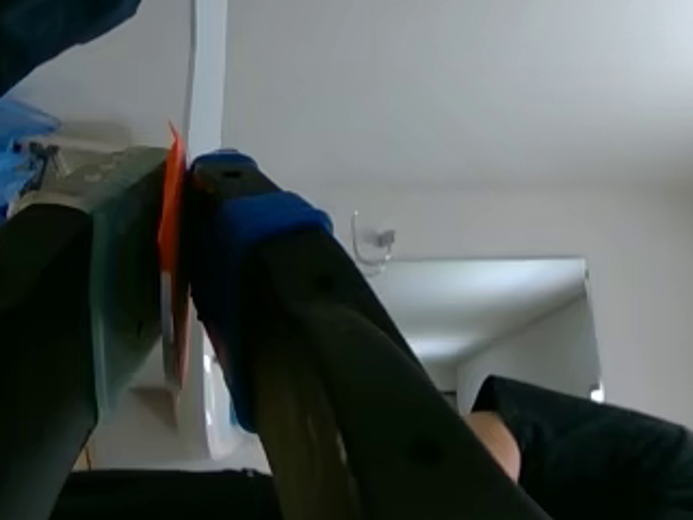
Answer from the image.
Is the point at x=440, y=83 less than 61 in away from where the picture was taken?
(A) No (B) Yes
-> A
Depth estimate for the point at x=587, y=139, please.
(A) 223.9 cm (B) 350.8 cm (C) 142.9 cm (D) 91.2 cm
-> A
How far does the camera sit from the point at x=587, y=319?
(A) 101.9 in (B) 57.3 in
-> A
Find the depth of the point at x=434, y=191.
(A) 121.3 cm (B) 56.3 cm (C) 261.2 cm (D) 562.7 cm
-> C
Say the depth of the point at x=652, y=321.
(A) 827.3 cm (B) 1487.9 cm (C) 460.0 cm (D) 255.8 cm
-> D
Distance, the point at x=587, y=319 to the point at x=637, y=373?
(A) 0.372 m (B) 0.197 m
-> B
